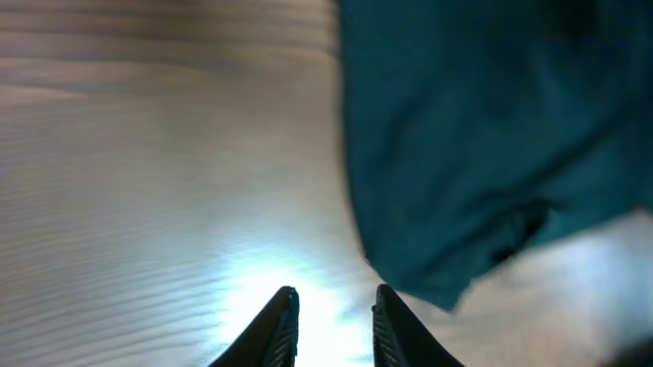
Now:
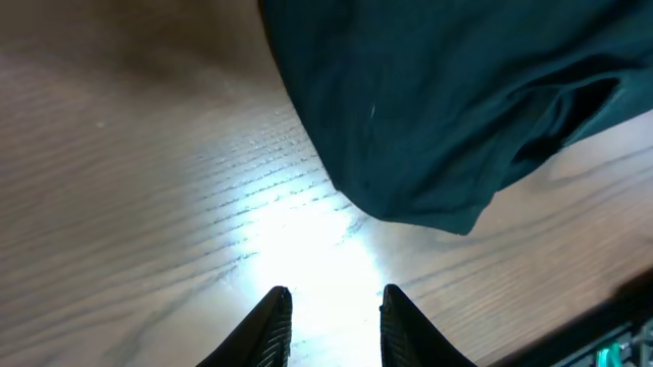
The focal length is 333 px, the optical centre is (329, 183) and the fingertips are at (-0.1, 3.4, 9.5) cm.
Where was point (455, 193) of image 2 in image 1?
[446, 277]
